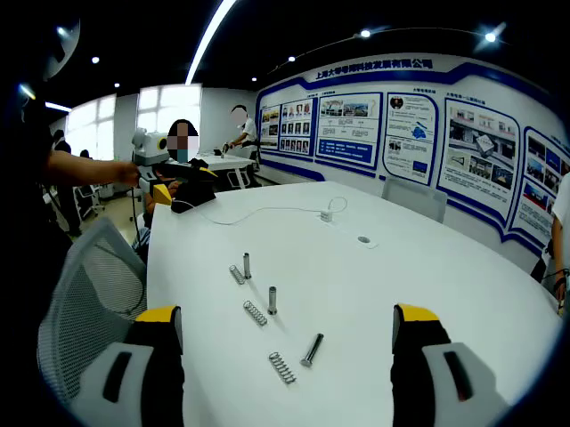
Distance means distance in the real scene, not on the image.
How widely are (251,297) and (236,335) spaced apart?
8.9cm

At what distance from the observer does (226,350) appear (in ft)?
0.705

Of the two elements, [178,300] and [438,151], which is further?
[438,151]

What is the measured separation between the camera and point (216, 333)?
0.787ft

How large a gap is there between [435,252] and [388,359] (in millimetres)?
473

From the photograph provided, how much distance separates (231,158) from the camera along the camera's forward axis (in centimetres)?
256.5

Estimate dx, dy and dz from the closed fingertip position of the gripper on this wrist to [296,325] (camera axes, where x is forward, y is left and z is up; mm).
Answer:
(147, -9, -108)

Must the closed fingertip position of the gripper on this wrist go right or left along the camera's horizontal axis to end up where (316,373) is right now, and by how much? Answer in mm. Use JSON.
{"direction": "right", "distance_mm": 34}

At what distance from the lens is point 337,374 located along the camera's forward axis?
186mm

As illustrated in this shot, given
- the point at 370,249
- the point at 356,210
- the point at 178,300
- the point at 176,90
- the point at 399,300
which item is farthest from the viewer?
the point at 176,90

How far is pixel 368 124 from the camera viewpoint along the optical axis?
207.5cm

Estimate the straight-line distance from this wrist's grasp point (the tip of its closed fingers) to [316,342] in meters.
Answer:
0.166

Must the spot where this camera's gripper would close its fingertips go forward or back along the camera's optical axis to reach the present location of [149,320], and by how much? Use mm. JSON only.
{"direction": "back", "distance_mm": 59}

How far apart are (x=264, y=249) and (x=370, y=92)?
2.529 meters

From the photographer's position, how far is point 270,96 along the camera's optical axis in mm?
3752

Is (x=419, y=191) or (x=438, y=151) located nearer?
(x=419, y=191)

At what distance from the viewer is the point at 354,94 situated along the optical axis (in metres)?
2.088

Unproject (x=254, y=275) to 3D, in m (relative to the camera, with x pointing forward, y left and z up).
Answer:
(0.380, 0.072, -0.115)

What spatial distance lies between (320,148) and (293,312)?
299.6 centimetres

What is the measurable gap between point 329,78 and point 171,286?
3.268 m

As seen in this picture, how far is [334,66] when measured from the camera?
7.064 feet

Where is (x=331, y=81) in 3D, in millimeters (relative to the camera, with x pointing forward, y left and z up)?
(2307, -684, 2198)

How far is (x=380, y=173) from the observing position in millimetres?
2132

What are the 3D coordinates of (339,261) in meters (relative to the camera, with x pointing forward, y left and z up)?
(0.445, -0.127, -0.102)

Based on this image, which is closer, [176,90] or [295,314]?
[295,314]

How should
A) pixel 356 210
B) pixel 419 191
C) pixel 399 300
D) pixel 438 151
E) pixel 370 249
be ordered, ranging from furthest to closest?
pixel 438 151, pixel 419 191, pixel 356 210, pixel 370 249, pixel 399 300

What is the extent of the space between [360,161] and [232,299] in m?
2.497
